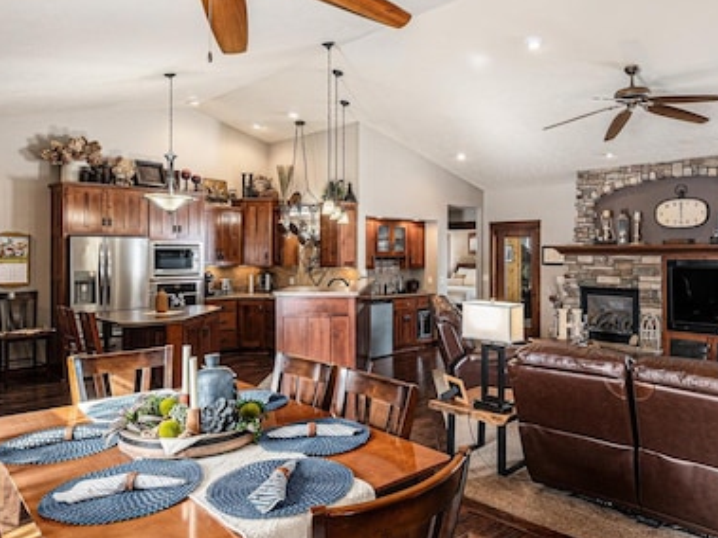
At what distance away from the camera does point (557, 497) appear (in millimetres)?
3281

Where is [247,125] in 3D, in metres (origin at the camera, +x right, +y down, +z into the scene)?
(-1.68, -2.24, 9.29)

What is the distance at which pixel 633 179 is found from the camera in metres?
7.76

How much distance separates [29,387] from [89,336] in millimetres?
1739

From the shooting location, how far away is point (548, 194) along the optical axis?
9168 mm

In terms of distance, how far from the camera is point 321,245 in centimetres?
875

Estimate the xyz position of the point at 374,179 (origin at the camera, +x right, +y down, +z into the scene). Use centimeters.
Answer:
(27, -134, 858)

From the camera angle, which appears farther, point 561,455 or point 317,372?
point 561,455

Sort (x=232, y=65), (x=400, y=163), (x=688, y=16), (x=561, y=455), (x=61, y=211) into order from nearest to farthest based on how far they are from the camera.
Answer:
(x=561, y=455), (x=688, y=16), (x=232, y=65), (x=61, y=211), (x=400, y=163)

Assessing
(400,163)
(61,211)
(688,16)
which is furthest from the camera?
(400,163)

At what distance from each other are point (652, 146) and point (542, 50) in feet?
9.23

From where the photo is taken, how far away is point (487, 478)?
142 inches

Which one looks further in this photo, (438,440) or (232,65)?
(232,65)

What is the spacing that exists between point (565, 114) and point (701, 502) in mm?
5025

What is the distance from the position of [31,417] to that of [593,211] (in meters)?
7.74

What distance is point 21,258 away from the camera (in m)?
7.41

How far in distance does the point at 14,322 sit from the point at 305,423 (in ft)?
20.8

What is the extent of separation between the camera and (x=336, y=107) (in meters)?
8.10

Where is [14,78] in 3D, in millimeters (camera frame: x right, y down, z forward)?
(-2692, -1518, 4986)

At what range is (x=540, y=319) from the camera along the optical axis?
9287 millimetres

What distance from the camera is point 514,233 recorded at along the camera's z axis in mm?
9697

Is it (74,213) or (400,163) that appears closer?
(74,213)

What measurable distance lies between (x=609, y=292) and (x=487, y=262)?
8.18ft
